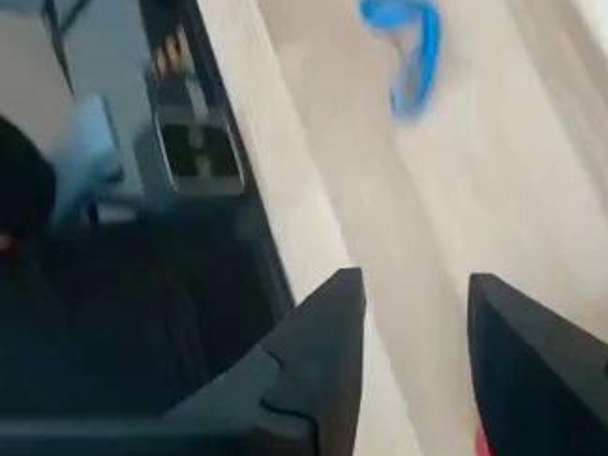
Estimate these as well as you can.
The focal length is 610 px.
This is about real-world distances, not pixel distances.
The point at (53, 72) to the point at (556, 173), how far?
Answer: Best guess: 225 cm.
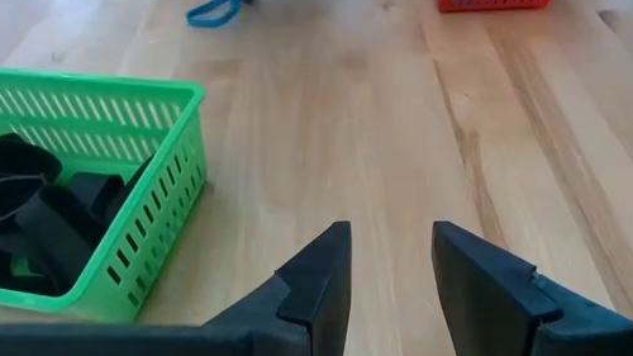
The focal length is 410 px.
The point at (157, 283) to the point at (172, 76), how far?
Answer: Best guess: 16 cm.
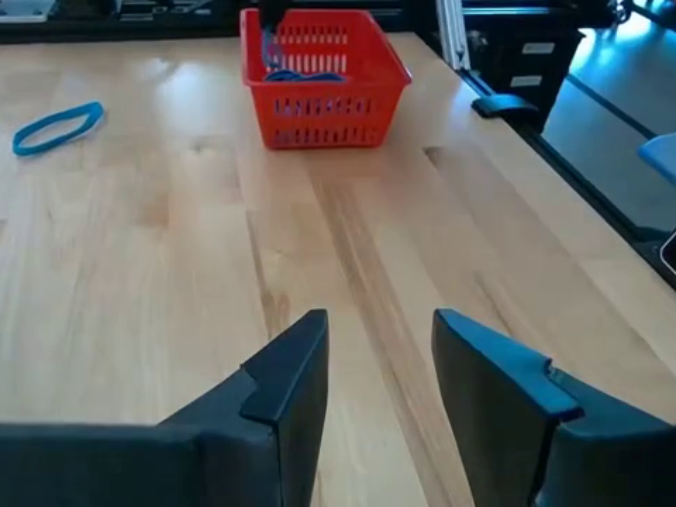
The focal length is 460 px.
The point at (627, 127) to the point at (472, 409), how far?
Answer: Best guess: 247 cm.
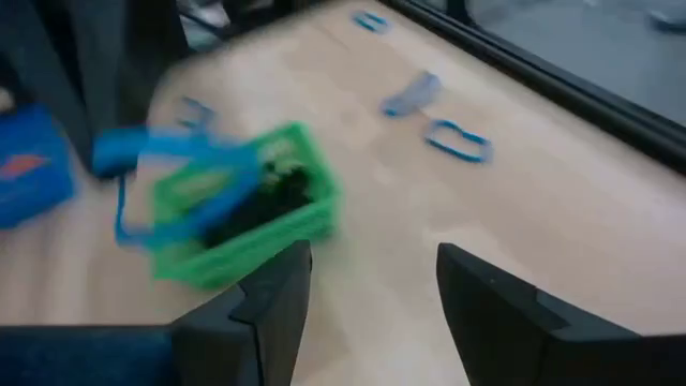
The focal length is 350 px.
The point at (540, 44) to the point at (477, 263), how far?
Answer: Best guess: 222 cm.
